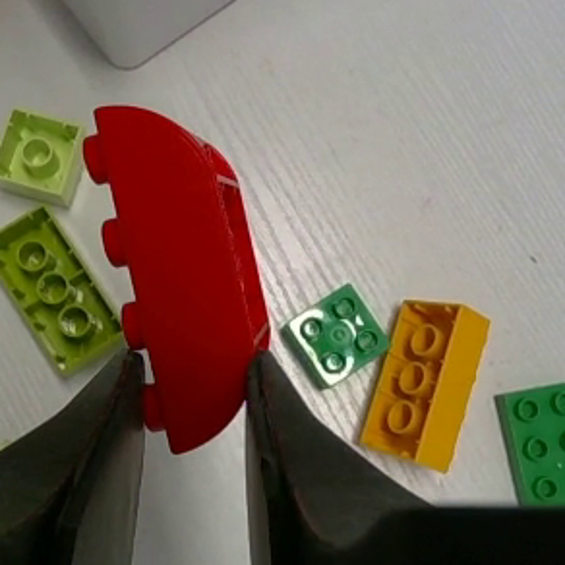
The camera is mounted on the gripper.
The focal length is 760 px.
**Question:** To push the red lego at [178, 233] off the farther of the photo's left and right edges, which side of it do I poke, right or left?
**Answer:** left

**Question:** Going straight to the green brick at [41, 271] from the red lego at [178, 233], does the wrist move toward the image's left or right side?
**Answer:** left

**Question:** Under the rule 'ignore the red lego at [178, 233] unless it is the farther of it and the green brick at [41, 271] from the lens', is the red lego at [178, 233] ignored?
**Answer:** yes

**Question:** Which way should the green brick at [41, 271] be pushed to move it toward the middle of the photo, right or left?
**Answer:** right

